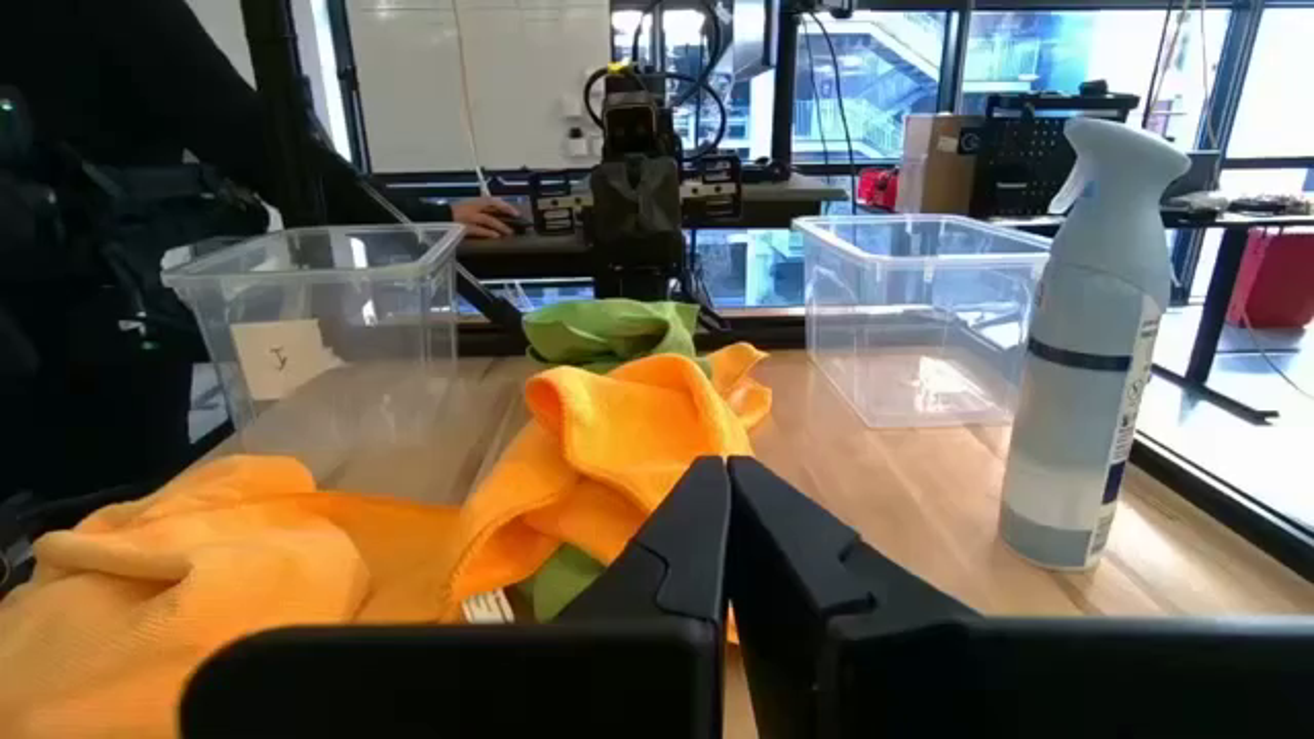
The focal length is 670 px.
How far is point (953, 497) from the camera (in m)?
0.461
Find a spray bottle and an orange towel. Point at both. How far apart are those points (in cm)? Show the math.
Spray bottle: pixel (1101, 296), depth: about 33.0 cm
Orange towel: pixel (249, 553), depth: about 30.2 cm
Difference across the image: about 42.5 cm
Depth difference = 33.0 - 30.2 = 2.8 cm
Distance = sqrt(difference across the image^2 + depth difference^2) = sqrt(42.5^2 + 2.8^2) = 42.6 cm
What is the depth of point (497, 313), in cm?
74.5
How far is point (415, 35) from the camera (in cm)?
323.2
